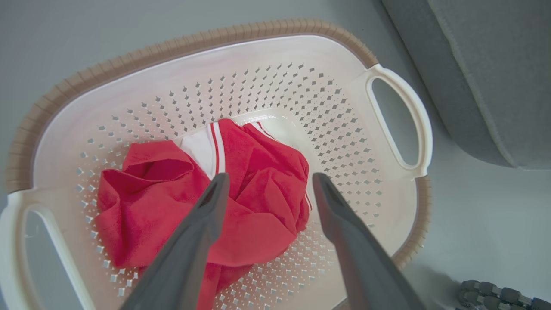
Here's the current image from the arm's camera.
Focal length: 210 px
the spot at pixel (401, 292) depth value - 0.051 m
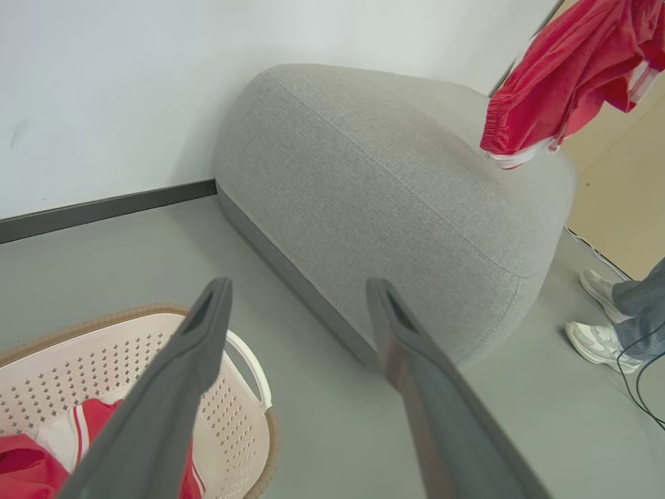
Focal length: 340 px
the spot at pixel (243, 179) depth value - 0.571 m
